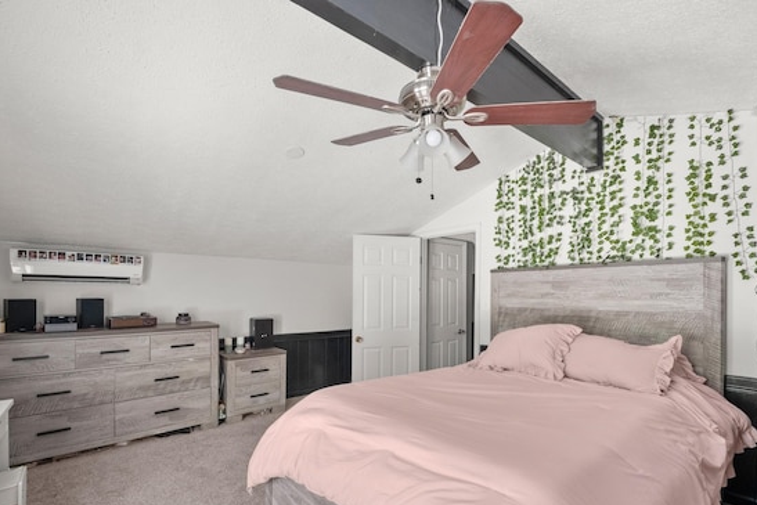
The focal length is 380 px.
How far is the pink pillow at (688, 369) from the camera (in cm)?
241.0
